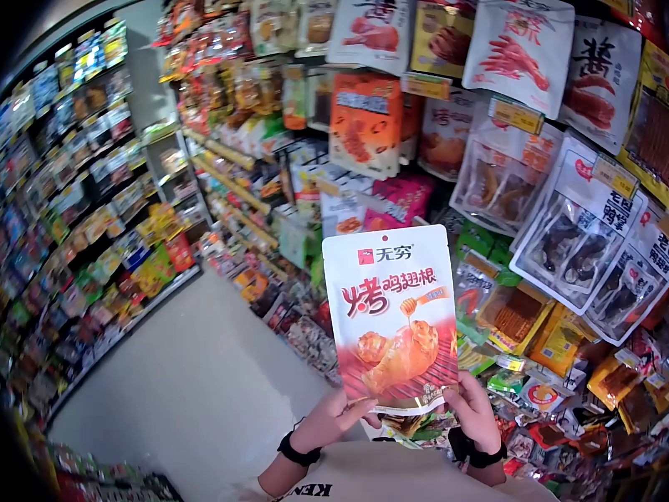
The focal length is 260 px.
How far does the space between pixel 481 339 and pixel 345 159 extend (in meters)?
0.590

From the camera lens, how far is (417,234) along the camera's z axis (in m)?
0.332

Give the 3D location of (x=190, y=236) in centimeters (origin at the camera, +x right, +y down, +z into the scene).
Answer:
(-120.9, -11.4, 189.7)

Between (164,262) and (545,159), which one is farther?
(164,262)

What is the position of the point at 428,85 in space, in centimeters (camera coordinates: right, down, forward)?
(15.0, -27.9, 34.3)

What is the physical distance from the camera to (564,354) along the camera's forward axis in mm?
432

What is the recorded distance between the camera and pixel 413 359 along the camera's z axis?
28.3 cm

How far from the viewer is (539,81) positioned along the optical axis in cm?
22.7

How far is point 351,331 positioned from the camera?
31.3 cm

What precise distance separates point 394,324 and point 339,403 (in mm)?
125

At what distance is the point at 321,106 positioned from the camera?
2.185 ft

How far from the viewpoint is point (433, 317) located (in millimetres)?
305

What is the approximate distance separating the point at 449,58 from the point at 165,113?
1731 millimetres

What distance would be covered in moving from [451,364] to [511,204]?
367 mm

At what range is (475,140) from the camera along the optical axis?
42.7 cm

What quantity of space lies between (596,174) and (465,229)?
15.93 inches

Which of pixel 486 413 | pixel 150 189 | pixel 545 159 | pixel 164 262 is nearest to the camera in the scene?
pixel 486 413

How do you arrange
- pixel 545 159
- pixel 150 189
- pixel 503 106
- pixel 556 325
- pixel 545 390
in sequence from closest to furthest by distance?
pixel 503 106
pixel 545 159
pixel 556 325
pixel 545 390
pixel 150 189

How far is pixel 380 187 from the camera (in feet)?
2.269

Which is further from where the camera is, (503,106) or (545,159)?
(545,159)

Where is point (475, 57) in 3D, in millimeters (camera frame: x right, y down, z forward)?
(219, -316, 280)

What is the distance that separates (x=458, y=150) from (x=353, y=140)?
0.264 metres

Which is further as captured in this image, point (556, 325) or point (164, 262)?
point (164, 262)
